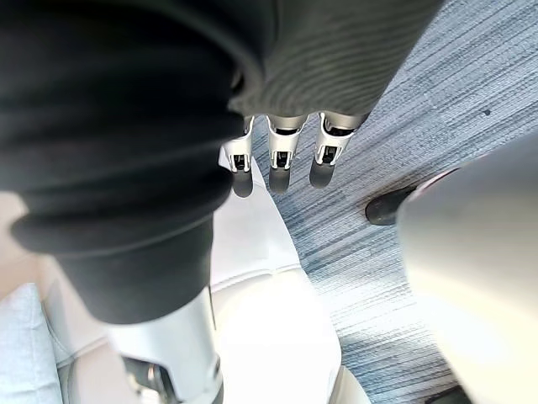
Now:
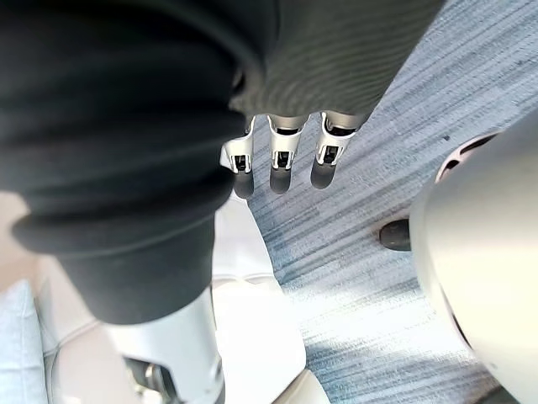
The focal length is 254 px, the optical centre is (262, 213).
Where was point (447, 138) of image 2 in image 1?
[488, 112]
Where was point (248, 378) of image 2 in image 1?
[299, 385]
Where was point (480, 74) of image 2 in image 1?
[521, 42]
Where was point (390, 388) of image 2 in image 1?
[429, 381]
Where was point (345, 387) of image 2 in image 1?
[379, 381]
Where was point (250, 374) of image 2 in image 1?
[300, 380]
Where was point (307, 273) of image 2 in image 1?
[333, 263]
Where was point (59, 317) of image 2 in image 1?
[73, 325]
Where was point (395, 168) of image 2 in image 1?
[431, 146]
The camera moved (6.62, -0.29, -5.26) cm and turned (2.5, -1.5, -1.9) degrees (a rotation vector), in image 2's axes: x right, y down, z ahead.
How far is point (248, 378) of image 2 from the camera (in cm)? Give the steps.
Same point in image 1: (299, 385)
Lens distortion: small
Corrected for the turn = (299, 385) rotated by (-2.5, 1.5, 1.9) degrees = (301, 404)
Disparity in x = 301 − 248 = 53 px
Pixels from centre = 301 − 262 = 39 px
Depth = (focal length × move right − pixels from centre × move ahead) / disparity = (254 × 6.62 − 39 × (-5.26)) / 53 = (1681.48 − (-205.14)) / 53 = 1886.62 / 53 = 35.6 cm
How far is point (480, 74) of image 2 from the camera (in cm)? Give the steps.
Same point in image 1: (521, 42)
Lens distortion: too large to triangulate
Depth by eye ≈ 51.9 cm
